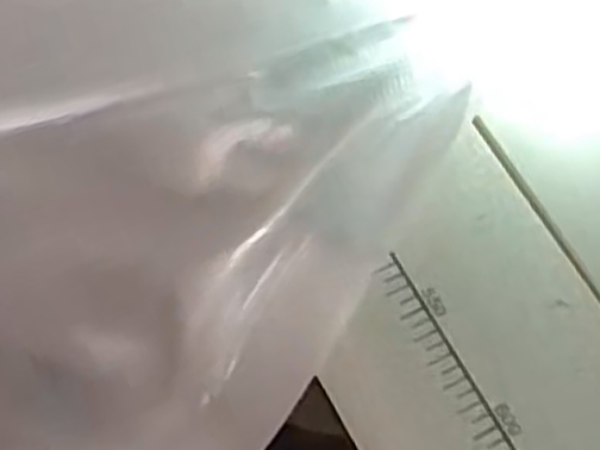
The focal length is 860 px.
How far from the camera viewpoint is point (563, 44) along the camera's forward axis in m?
0.425

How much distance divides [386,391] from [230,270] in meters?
0.077

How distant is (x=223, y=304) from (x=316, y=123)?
86 mm

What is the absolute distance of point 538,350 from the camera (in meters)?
0.365

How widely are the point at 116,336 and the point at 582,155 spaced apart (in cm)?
23.2

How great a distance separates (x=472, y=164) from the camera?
0.381 m

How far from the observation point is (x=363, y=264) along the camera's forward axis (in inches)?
13.81

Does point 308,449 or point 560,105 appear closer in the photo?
point 560,105

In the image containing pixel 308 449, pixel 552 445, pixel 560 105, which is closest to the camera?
pixel 552 445

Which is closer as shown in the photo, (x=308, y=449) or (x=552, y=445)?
(x=552, y=445)

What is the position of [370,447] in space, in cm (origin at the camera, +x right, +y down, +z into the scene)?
(2.4, 8.6, 35.8)

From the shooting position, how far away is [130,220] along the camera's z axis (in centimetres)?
40.0

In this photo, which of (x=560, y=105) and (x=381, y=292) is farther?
(x=560, y=105)

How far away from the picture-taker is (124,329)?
0.425 meters

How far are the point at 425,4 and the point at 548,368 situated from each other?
0.532 feet

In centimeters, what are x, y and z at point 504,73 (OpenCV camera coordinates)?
(8.8, -6.9, 41.2)

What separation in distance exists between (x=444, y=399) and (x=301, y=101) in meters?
0.130

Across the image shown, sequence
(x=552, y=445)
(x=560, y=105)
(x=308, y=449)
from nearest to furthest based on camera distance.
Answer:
1. (x=552, y=445)
2. (x=560, y=105)
3. (x=308, y=449)

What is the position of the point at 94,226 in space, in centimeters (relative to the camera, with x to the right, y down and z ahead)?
(-10.0, 0.1, 40.8)

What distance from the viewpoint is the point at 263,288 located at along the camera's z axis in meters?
0.364

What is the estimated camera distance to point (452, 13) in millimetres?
406

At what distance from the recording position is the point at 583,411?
359 millimetres

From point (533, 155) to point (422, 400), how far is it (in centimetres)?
12.5
